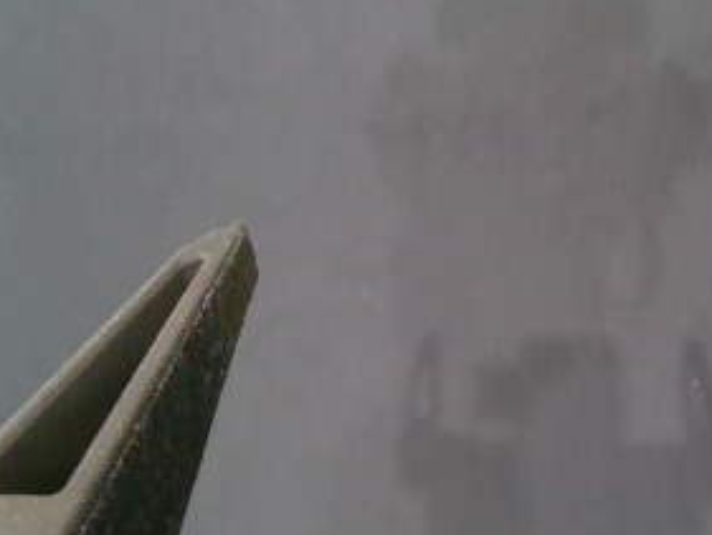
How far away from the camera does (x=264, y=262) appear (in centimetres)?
36.6

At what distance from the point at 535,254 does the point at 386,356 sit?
0.250 feet

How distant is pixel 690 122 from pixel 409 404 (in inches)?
6.57

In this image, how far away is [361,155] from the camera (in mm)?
359

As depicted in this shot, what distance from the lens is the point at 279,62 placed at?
37.0 centimetres

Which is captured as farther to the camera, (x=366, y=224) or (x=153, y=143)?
(x=153, y=143)

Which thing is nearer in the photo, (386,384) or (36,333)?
(386,384)

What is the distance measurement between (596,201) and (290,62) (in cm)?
14.6

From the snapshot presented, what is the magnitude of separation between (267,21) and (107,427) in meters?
0.308

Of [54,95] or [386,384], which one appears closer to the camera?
[386,384]

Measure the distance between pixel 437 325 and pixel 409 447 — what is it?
0.052 m

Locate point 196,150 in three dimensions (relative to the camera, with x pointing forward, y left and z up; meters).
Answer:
(0.376, 0.067, 0.050)

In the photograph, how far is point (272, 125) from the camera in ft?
1.210

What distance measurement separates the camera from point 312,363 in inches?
14.11

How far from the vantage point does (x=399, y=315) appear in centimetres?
35.1

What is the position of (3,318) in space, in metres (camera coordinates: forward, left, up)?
(0.391, 0.151, -0.023)

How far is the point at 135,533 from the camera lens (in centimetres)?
8.9

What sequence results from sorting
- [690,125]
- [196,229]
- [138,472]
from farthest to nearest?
[196,229], [690,125], [138,472]

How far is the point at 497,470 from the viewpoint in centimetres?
33.6

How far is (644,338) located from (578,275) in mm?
38

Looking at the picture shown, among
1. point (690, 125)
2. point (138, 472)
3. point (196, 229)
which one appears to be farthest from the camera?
point (196, 229)

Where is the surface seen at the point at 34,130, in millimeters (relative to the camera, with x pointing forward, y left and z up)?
(394, 138, 60)

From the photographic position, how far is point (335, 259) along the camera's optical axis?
359mm
